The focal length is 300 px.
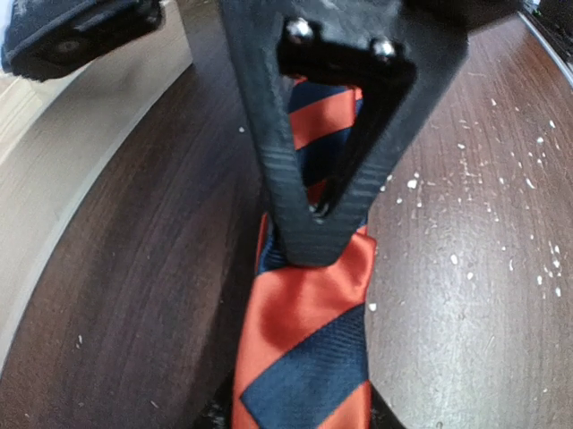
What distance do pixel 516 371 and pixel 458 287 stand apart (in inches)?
1.79

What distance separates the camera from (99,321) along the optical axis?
0.11 metres

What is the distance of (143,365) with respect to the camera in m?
0.10

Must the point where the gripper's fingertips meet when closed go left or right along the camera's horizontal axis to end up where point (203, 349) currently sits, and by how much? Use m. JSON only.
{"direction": "left", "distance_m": 0.035}

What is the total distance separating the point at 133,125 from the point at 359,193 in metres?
0.15

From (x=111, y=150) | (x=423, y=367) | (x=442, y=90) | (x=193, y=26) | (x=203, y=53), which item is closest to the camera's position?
(x=442, y=90)

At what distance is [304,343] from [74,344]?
105 mm

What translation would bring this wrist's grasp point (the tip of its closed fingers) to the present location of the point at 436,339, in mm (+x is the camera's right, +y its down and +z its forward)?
(53, -9, 7)

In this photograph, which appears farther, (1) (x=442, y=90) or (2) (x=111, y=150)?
(2) (x=111, y=150)

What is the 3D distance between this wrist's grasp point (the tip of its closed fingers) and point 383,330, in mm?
36

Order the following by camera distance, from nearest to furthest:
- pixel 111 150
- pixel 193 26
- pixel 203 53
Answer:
1. pixel 111 150
2. pixel 203 53
3. pixel 193 26

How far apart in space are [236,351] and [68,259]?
98mm

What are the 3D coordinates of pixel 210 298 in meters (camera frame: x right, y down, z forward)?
(-0.032, 0.029, 0.112)

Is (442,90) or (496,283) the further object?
(496,283)

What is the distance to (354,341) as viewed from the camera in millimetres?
77

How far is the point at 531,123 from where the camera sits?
0.511 feet

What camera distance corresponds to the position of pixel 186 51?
0.589ft

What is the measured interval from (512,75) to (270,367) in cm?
27.1

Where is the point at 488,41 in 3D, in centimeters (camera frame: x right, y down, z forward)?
(18.6, -17.5, 21.1)

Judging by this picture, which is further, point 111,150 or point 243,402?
point 111,150

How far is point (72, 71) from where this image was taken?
7.9 cm

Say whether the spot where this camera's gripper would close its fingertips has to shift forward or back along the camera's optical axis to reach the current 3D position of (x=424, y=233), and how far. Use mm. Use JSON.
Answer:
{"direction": "forward", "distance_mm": 28}

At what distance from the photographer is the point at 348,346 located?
7.5cm

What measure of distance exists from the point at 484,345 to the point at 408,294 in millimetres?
40

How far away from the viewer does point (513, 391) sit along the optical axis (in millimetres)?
86

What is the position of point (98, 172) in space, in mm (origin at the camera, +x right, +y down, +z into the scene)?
(-110, -29, 144)

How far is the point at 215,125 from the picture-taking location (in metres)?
0.16
